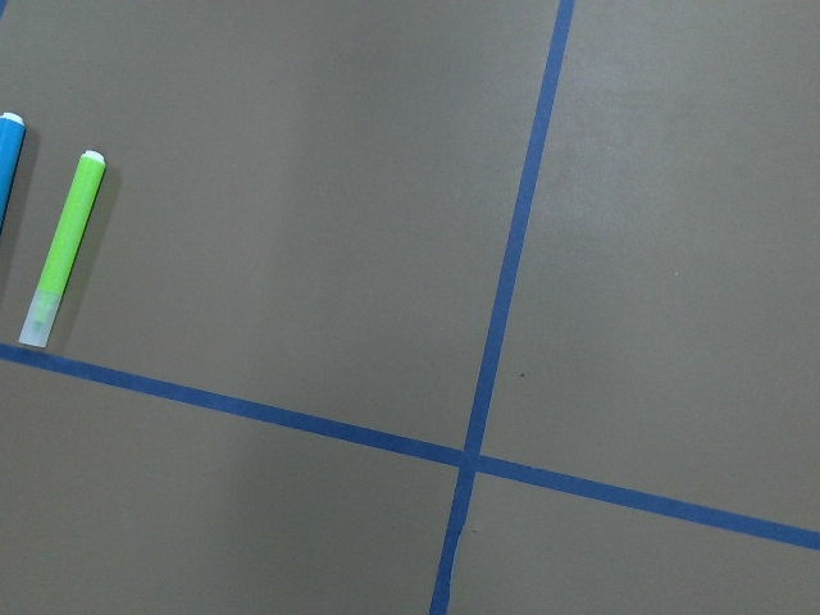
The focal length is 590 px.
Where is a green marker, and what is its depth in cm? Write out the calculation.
Position in the image: (90, 172)
Edge pixels: (31, 344), (96, 153)
Size in pixels = √((96 - 31)² + (344 - 153)²) = 202 px
True size ≈ 13.1 cm
Depth = focal length · true size / size in pixels = 590 · 13.1 / 202 = 38.3 cm
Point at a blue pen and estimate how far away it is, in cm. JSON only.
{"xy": [13, 128], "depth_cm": 39.7}
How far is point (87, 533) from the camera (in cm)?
36.2
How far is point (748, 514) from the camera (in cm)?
34.3
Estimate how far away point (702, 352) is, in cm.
36.0
